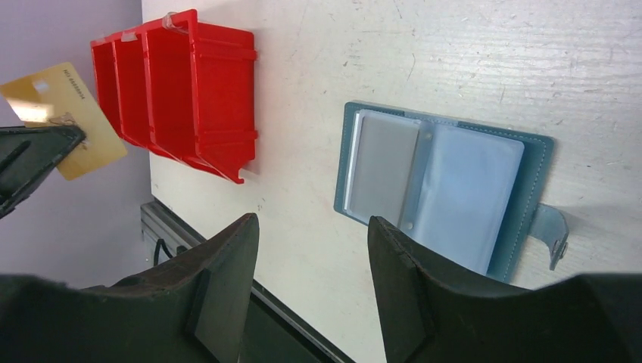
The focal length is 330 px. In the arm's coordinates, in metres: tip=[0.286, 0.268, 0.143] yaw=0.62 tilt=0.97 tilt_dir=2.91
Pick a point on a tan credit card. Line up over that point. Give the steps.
Tan credit card: at (50, 98)
Where the gripper would land: (439, 179)
Gap right in the picture ≈ -0.245 m
Gap up in the picture ≈ 0.059 m
Picture right, in the arm's axes = (cos(yaw), sin(yaw)) = (cos(0.62), sin(0.62)) = (0.814, 0.581)
Picture up, in the arm's axes = (-sin(yaw), cos(yaw)) = (-0.581, 0.814)
Move = gap right * picture right + gap up * picture up = -0.245 * (0.814, 0.581) + 0.059 * (-0.581, 0.814) = (-0.234, -0.094) m
Goal = tip + move = (0.286, 0.268) + (-0.234, -0.094) = (0.052, 0.174) m
Distance to move = sqrt((-0.234)^2 + (-0.094)^2) = 0.252 m
Lined up to begin with (within 0.02 m)? 0.252 >= 0.02, so no
